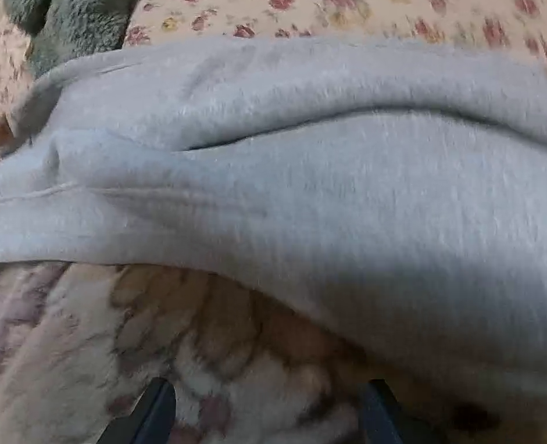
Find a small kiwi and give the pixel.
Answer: Not found
Estimate how far from the lens pixel 78,363 is. Say it as you would aloud.
Answer: One hundred sixty-seven millimetres
Who's farther from the camera here, the floral blanket at 250,414 or pixel 206,339?
Answer: Pixel 206,339
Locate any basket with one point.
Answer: Not visible
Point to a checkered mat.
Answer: Not visible
Which of pixel 480,192 and pixel 0,302 is at the front, depth-wise?
Answer: Pixel 480,192
